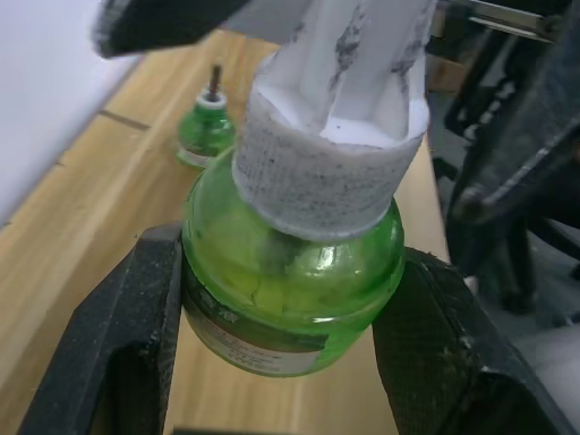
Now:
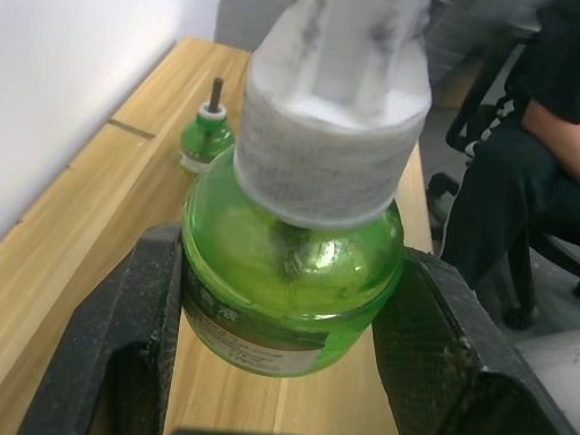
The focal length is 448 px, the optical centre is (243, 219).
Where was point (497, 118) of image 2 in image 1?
[497, 100]
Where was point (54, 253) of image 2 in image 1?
[47, 256]
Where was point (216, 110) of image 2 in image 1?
[215, 99]
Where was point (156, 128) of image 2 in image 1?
[152, 118]
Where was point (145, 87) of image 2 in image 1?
[138, 76]
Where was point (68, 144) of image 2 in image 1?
[58, 138]
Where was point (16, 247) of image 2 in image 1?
[5, 250]
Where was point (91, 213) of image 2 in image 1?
[84, 211]
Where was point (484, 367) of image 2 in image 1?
on the gripper
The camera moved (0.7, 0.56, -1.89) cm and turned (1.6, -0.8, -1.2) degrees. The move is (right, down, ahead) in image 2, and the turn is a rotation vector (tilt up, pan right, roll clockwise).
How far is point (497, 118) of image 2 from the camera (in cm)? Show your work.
Match in image 1: (497, 100)
Lens distortion: small
With the camera's turn undone = (497, 100) rotated by (-1.6, 0.8, 1.2) degrees = (506, 118)
Disparity in x = 506 - 497 = 9 px, too small to triangulate
Depth by eye ≈ 94.8 cm
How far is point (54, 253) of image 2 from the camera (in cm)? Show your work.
Match in image 1: (47, 256)
Lens distortion: small
With the camera's turn undone = (47, 256) rotated by (-1.6, 0.8, 1.2) degrees = (53, 264)
Disparity in y = 264 - 253 = 11 px
Pixels from centre = 264 - 219 = 45 px
Depth = (focal length × move down - pixels from centre × move ahead) / disparity = (448 × 0.56 - 45 × (-1.89)) / 11 = (250.88 - (-85.05)) / 11 = 335.93 / 11 = 30.5 cm
